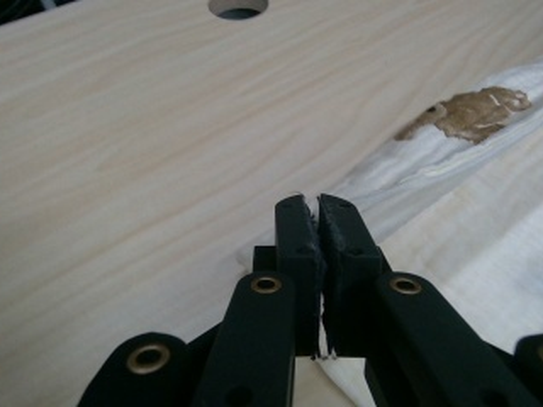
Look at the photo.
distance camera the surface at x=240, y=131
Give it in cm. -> approx. 22.4 centimetres
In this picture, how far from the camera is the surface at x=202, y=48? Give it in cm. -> approx. 26.9 centimetres
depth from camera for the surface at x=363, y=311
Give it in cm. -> approx. 7.9 centimetres
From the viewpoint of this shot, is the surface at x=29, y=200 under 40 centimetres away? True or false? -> true
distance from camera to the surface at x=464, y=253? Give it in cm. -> approx. 17.9 centimetres
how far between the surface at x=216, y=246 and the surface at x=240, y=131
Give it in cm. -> approx. 7.7 centimetres
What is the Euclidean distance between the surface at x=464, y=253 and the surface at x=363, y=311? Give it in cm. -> approx. 12.5 centimetres
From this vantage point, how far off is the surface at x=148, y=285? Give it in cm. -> approx. 17.3 centimetres
